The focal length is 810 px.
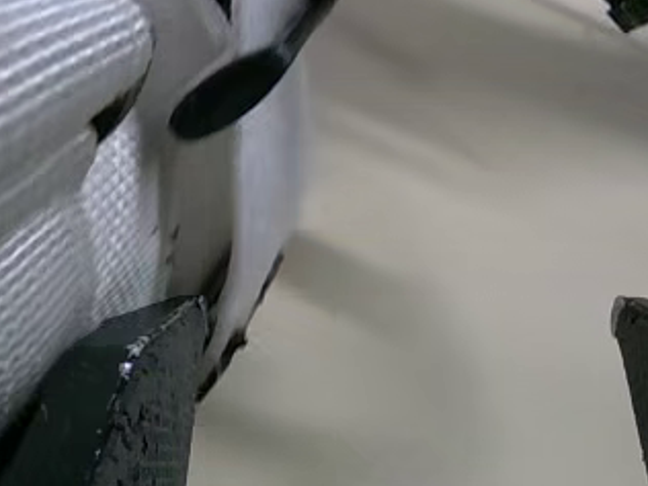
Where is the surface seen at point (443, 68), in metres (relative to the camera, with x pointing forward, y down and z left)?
(0.210, -0.045, -0.031)

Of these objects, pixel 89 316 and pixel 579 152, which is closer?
pixel 89 316

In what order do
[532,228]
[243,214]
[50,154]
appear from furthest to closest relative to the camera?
[532,228], [243,214], [50,154]

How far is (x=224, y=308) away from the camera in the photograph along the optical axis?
108mm

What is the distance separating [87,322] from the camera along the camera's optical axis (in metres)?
0.081

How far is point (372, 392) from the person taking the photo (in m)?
0.129

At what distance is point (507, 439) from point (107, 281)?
0.078m

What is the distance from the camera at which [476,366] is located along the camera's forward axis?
141 millimetres

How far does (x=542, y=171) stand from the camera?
7.60 inches

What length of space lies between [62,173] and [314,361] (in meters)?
0.070

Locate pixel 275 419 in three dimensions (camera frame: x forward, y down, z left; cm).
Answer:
(11.9, 2.6, 0.7)

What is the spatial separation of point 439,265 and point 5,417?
0.102 meters

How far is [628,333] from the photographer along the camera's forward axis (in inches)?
4.10

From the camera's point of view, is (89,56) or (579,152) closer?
(89,56)

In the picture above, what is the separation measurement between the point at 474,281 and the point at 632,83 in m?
0.121

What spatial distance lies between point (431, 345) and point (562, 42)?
0.142 m

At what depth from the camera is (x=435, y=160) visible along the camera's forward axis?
0.594 feet

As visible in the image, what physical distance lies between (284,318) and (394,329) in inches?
0.81

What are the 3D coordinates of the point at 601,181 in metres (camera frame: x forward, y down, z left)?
(0.199, -0.015, -0.069)

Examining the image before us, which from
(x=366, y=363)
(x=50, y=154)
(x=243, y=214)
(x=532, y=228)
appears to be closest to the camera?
(x=50, y=154)

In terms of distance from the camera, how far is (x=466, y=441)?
0.128 metres

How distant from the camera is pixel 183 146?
91 millimetres

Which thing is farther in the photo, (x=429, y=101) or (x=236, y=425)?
(x=429, y=101)
